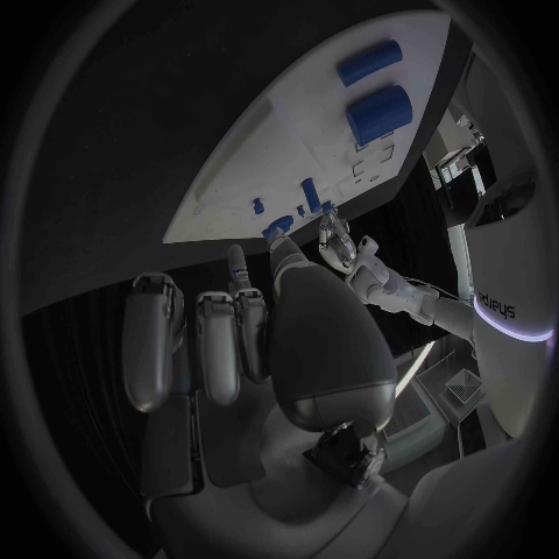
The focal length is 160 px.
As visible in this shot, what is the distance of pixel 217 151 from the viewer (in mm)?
117

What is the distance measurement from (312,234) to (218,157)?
616 millimetres

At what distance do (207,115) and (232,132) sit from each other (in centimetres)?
2.3

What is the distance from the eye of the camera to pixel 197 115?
83 mm

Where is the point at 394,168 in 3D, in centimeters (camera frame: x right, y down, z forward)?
(26.7, -19.9, 25.8)

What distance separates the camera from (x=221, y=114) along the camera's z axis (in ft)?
0.301

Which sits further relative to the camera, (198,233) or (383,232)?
(383,232)

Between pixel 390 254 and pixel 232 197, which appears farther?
pixel 390 254

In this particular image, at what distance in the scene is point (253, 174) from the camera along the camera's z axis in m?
0.144

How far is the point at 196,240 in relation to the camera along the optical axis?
25.8 cm

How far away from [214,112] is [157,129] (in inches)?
1.76

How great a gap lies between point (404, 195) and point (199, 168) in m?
1.615

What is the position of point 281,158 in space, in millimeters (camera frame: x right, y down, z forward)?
(6, -96, 139)

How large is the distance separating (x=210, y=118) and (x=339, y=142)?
151mm

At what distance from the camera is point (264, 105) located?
8.7cm

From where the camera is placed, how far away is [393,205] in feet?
3.773

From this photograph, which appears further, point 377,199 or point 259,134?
point 377,199

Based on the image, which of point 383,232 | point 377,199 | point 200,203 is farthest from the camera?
point 383,232

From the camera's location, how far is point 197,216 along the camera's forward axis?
193mm

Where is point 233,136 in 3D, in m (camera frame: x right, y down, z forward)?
(-0.035, -0.094, 0.107)

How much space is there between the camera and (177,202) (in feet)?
0.517

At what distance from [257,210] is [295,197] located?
7.6 cm

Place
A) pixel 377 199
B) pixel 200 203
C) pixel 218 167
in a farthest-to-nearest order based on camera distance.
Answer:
pixel 377 199 > pixel 200 203 > pixel 218 167
